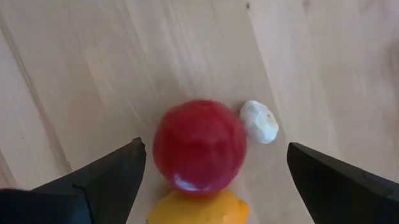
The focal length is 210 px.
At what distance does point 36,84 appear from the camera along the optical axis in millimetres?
165

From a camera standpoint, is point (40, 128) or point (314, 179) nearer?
point (314, 179)

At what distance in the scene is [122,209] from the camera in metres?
0.081

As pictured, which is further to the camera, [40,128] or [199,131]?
[40,128]

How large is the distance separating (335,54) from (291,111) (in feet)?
0.203

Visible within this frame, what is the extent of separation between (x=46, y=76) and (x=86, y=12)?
0.060 meters

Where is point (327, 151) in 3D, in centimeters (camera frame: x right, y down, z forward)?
(11.7, 3.6, 18.6)

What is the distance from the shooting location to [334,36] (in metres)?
0.175

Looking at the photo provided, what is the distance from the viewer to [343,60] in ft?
0.584

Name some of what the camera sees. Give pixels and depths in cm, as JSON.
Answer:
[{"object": "red tomato", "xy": [199, 146], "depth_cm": 12.0}, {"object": "orange lemon", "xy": [199, 211], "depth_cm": 14.4}, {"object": "garlic bulb", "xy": [259, 122], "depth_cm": 15.3}]

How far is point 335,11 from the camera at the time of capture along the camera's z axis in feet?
0.568

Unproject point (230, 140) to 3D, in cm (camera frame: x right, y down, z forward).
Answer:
(1.9, 1.7, 12.6)

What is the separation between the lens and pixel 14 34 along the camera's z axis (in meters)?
0.160

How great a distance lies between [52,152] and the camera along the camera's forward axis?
171mm

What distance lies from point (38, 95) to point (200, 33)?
14.0 cm

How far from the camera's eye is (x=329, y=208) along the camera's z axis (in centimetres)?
7.7

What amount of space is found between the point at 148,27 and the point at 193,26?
1.41 inches
